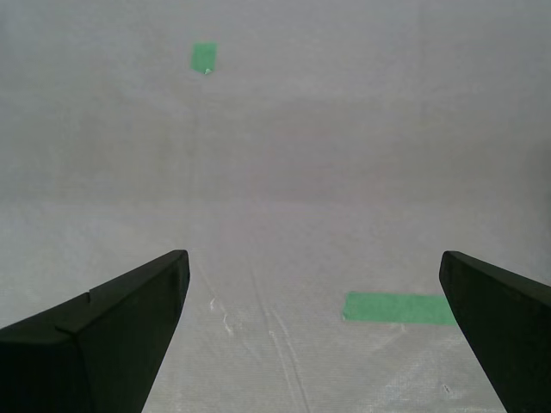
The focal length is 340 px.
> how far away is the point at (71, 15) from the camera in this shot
25.9cm
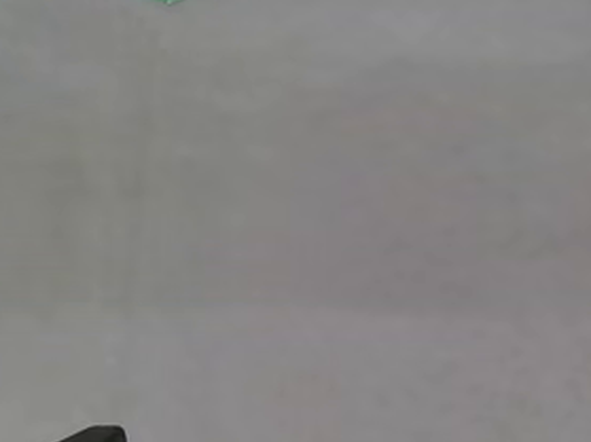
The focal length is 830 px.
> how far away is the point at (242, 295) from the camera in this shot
23.3cm
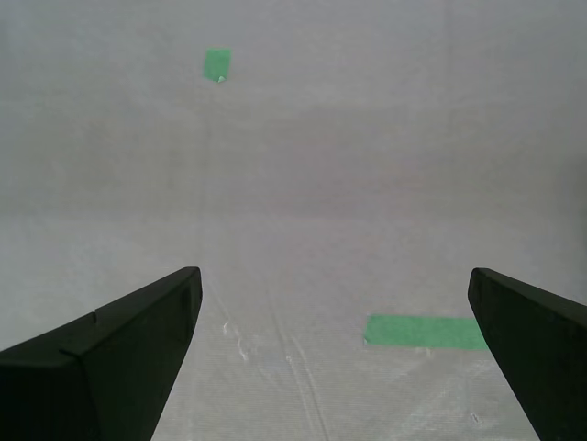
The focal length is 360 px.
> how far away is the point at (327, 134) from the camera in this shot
24.2cm
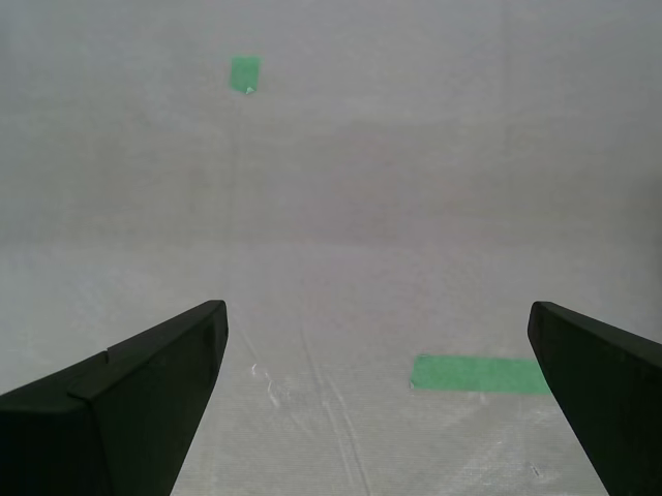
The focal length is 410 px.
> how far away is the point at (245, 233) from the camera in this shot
23.3cm
